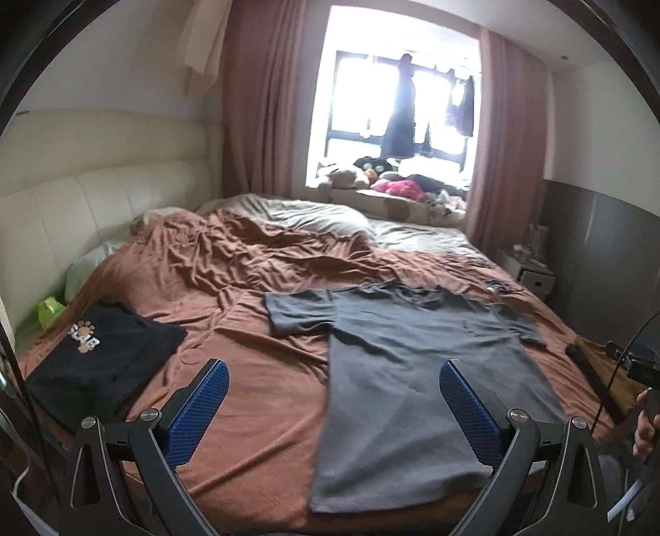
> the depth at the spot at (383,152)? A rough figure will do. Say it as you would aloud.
One hundred ninety-one centimetres
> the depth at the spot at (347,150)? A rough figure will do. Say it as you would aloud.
Two hundred twenty-two centimetres
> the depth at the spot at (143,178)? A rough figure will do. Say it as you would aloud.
Eighty-six centimetres
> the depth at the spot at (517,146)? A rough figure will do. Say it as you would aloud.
One hundred thirty centimetres
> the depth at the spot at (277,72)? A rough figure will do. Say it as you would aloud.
One hundred twenty-eight centimetres
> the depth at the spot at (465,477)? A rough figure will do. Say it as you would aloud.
Twenty-four centimetres
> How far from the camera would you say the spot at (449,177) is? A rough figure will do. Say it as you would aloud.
Two hundred two centimetres
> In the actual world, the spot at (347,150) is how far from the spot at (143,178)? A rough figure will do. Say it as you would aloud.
One hundred eighty-eight centimetres
